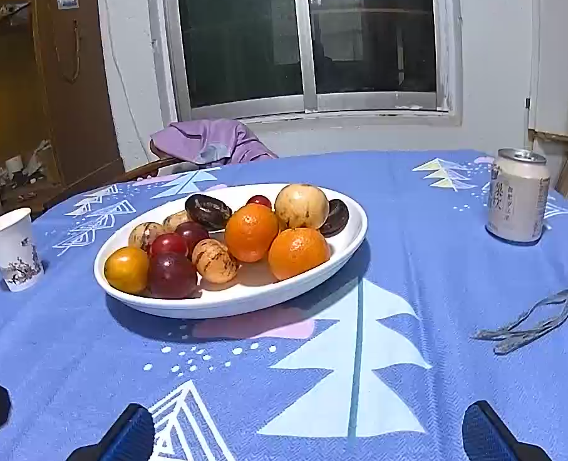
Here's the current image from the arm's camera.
1. Determine the distance from the point at (x=296, y=76) to the point at (x=538, y=351). [millimetres] Digits only.
1494
2. Please compute the straight-line distance between the point at (x=171, y=114) and the point at (x=443, y=354). [millimetres] Digits only.
1555
3. Would the point at (x=171, y=114) be farther from the viewpoint than the point at (x=246, y=172)? Return a boolean.
true
4. Is the point at (x=473, y=10) or is the point at (x=443, y=354) the farther one from the camera?
point at (x=473, y=10)
5. How far away from the viewer does the point at (x=444, y=400) sit? [millimetres] Digits only.
185
6. Estimate how far from the lens the point at (x=296, y=76) is. [millimetres] Digits only.
1510
